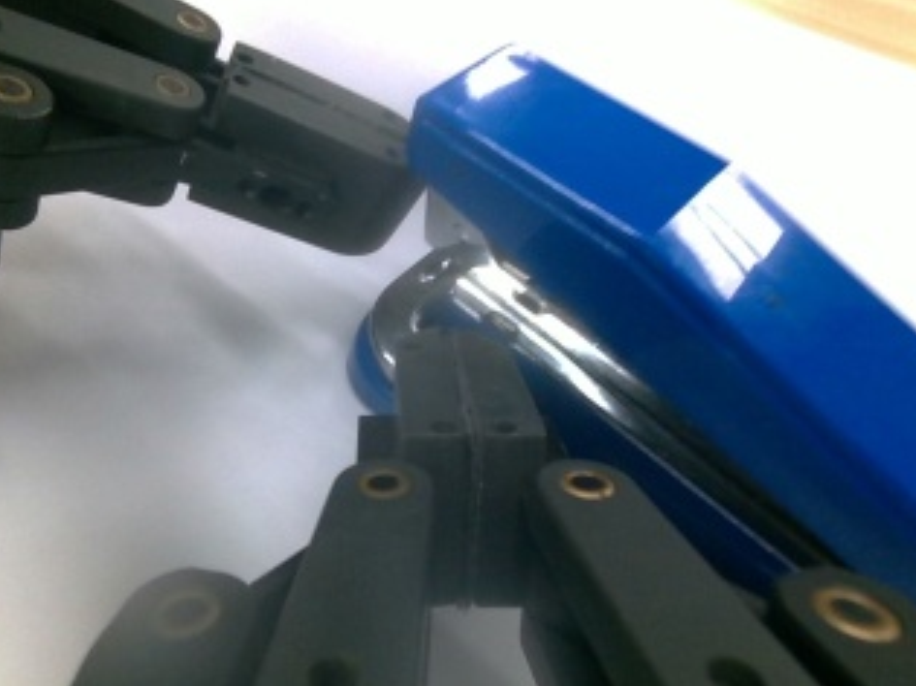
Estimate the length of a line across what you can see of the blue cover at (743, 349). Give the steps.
Physical size ≈ 2.7 cm
Opposite edges: (685, 414), (827, 257)
Size in the image = √((827 − 685)² + (414 − 257)²) = 212 px
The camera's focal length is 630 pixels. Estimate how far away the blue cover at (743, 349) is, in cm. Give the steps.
Depth = focal length × physical size ÷ size in the image = 630 × 2.7 ÷ 212 = 8.0 cm
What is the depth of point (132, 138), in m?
0.094
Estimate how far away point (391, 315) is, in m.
0.122
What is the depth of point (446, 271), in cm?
12.2
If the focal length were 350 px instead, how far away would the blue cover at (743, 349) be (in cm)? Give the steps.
Depth = focal length × physical size ÷ size in the image = 350 × 2.7 ÷ 212 = 4.5 cm
